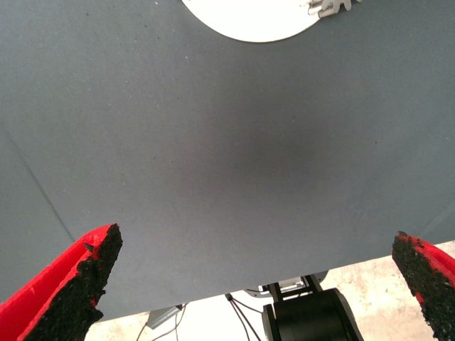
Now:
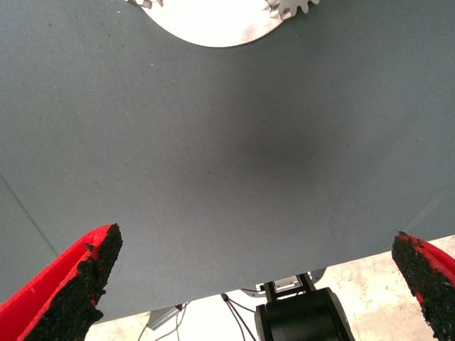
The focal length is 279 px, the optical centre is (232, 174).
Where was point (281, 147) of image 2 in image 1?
[310, 144]
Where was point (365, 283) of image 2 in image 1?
[365, 285]
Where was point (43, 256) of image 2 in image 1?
[63, 249]
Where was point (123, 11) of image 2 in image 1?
[161, 2]
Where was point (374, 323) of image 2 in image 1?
[373, 326]
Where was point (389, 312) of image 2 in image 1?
[388, 315]
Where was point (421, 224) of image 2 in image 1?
[441, 224]
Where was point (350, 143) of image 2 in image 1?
[378, 141]
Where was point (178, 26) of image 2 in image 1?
[215, 19]
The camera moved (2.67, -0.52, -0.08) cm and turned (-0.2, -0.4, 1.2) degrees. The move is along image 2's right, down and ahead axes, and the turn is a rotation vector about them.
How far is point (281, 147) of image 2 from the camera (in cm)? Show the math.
In image 1: (310, 144)
Lens distortion: small
With the camera's turn undone = (310, 144) rotated by (0.2, 0.4, -1.2) degrees = (311, 141)
Parallax in x = 311 − 281 = 30 px
Pixels from centre = 311 − 232 = 79 px
Depth = (focal length × move right − pixels from centre × move ahead) ÷ parallax = (279 × 2.67 − 79 × (-0.08)) ÷ 30 = (744.93 − (-6.32)) ÷ 30 = 751.25 ÷ 30 = 25.0 cm
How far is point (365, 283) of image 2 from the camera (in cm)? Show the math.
In image 1: (365, 285)
Lens distortion: small
With the camera's turn undone = (365, 285) rotated by (0.2, 0.4, -1.2) degrees = (370, 281)
Parallax in x = 370 − 365 = 5 px, too small to triangulate
Estimated depth ≈ 155.4 cm
